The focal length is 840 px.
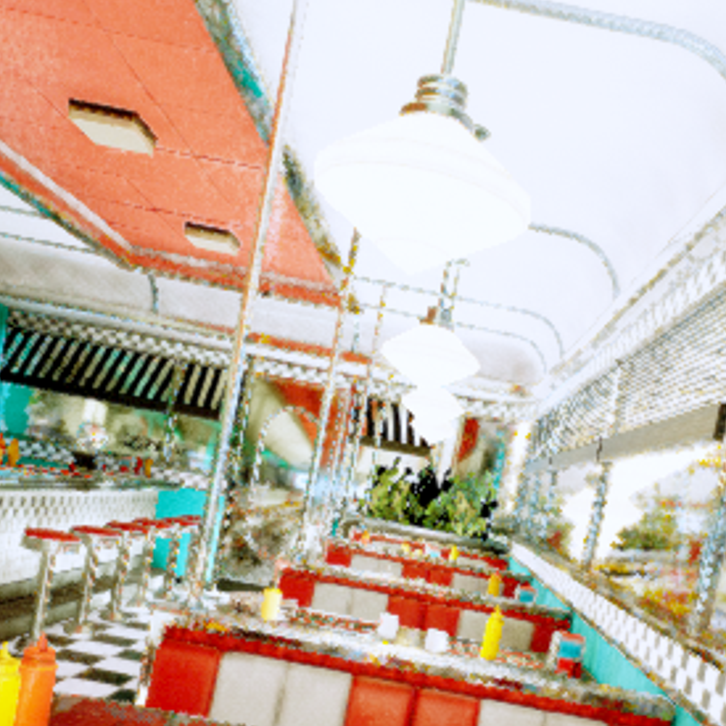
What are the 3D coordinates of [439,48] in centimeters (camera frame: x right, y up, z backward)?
(29, 105, -322)

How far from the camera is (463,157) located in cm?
152

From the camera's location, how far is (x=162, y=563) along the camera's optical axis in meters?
9.60

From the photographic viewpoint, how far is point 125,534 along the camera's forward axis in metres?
7.08

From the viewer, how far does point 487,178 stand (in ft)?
5.04

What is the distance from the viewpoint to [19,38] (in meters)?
4.32

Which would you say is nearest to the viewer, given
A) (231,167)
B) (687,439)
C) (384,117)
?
(687,439)

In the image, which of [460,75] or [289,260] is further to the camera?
[289,260]

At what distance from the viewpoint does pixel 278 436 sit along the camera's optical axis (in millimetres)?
9715

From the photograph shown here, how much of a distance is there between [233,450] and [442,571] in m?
3.94

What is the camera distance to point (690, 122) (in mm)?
3123

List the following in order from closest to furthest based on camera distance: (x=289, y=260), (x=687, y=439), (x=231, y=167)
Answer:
(x=687, y=439)
(x=231, y=167)
(x=289, y=260)

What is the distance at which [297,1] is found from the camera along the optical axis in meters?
2.86

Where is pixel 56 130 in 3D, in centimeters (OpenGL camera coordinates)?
(-173, 126, -547)

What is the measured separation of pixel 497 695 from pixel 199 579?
3.28ft

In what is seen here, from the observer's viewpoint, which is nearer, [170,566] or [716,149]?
[716,149]

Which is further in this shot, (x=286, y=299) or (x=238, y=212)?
(x=286, y=299)

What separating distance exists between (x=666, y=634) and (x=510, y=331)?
512cm

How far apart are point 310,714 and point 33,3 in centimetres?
312

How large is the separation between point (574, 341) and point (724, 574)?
3.82 metres

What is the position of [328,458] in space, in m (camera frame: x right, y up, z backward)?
(-0.36, -1.13, -9.60)

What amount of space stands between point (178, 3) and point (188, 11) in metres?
0.05

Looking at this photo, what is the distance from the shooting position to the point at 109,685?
5.23 metres
